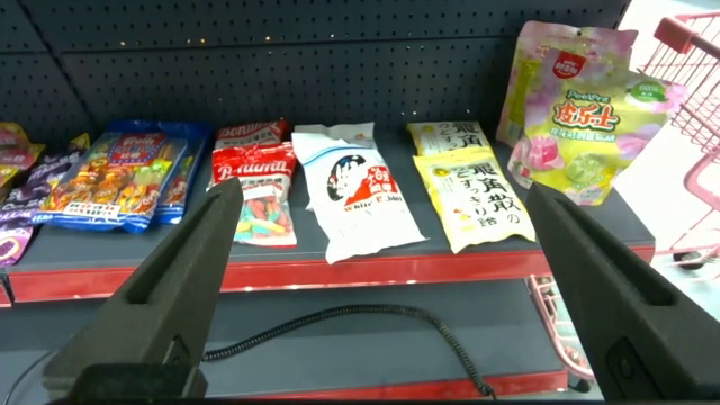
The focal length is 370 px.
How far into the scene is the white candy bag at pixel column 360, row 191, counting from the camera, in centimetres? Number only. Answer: 48.1
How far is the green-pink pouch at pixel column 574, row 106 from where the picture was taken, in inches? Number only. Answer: 18.5
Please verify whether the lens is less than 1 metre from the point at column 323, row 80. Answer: Yes
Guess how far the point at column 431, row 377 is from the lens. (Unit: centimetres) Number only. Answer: 71.8
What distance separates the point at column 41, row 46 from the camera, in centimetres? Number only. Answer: 52.4
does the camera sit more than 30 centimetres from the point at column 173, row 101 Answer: Yes
